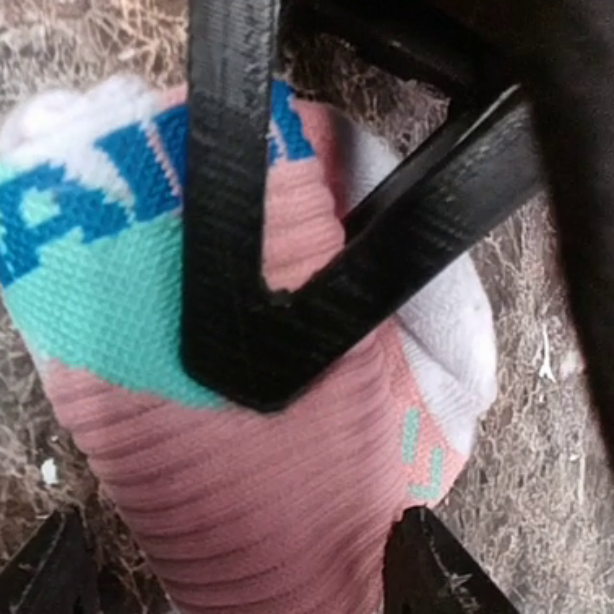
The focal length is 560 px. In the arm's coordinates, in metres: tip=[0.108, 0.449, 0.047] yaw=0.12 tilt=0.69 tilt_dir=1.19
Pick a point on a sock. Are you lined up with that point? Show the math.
Sock: at (260, 515)
Spot straight below the gripper: (243, 540)
Error right in the image ≈ 0.000 m
Error up in the image ≈ 0.006 m
Image right, in the arm's axes = (cos(yaw), sin(yaw)) = (cos(0.12), sin(0.12)) = (0.993, 0.120)
Image up, in the arm's axes = (-sin(yaw), cos(yaw)) = (-0.120, 0.993)
Move = error right × image right + error up × image up = 0.000 × (0.993, 0.120) + 0.006 × (-0.120, 0.993) = (-0.001, 0.006) m
New position = tip + move = (0.108, 0.449) + (-0.001, 0.006) = (0.107, 0.455) m
Length of the move = √((-0.001)² + 0.006²) = 0.006 m
Lined up (within 0.02 m)? 0.006 < 0.02, so yes
